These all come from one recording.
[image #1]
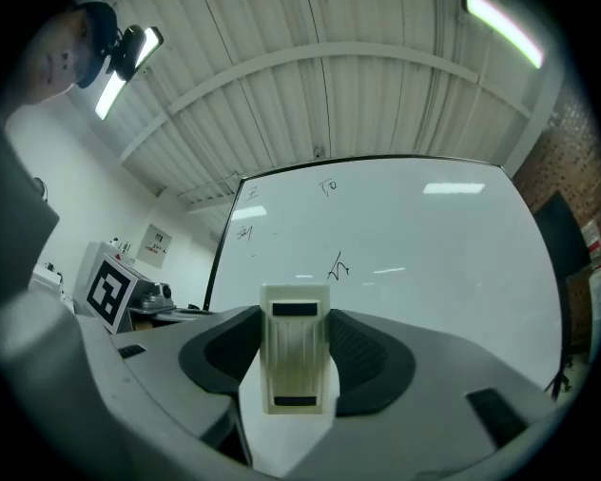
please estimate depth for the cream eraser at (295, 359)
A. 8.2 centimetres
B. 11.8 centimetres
A
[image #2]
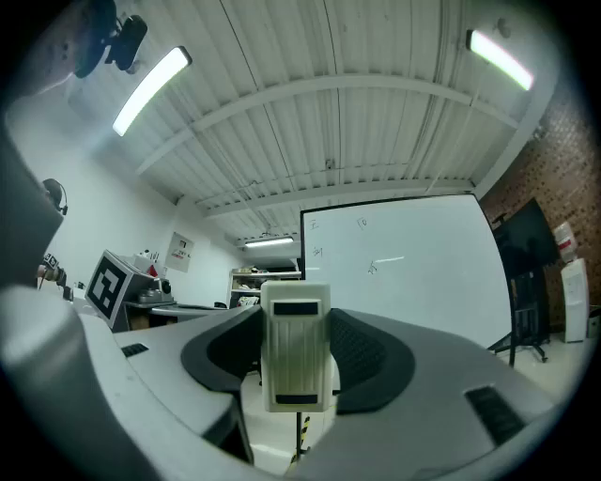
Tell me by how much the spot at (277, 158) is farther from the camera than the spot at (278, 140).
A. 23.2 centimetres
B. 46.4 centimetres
A
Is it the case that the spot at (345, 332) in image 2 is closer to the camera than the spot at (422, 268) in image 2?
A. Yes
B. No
A
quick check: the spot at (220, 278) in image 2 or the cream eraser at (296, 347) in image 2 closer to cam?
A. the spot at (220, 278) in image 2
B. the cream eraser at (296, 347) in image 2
B
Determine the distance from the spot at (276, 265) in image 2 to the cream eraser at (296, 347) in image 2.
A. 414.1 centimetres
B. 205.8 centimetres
A
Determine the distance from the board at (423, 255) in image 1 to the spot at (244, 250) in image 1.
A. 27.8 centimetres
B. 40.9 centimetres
B
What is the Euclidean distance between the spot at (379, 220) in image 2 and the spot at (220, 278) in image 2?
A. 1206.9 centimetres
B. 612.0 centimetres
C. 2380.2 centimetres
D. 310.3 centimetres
D
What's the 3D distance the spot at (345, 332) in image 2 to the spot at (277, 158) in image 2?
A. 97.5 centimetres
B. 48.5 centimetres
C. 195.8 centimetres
C
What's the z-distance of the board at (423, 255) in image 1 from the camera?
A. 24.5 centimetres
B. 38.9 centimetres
A
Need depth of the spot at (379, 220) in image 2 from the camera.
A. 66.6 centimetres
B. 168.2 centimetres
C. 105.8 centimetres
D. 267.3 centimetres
A
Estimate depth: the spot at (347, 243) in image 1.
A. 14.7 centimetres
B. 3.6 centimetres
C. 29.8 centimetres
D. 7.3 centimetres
C
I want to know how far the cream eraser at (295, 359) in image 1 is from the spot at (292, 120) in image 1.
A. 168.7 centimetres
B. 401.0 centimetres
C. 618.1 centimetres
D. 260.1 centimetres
A
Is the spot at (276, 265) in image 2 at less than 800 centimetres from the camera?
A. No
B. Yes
B
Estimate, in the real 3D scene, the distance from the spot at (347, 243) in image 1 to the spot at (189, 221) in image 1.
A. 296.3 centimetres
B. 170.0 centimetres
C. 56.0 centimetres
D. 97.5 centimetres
A
